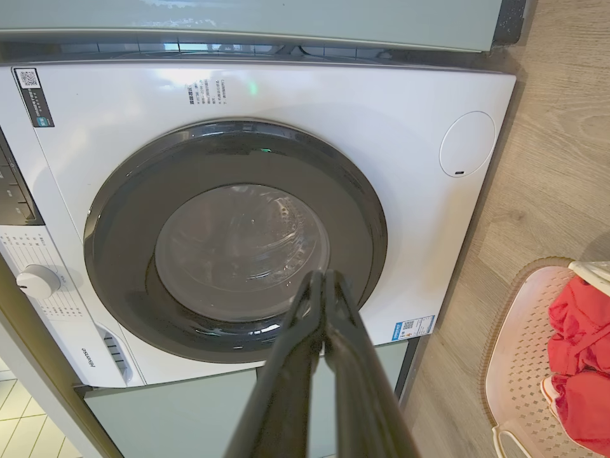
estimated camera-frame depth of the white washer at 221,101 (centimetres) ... 43
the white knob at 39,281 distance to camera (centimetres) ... 50
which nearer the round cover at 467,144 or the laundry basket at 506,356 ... laundry basket
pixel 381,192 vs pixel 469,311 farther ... pixel 469,311
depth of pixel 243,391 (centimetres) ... 76
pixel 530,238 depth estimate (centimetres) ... 52
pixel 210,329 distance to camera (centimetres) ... 62
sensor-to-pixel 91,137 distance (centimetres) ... 43
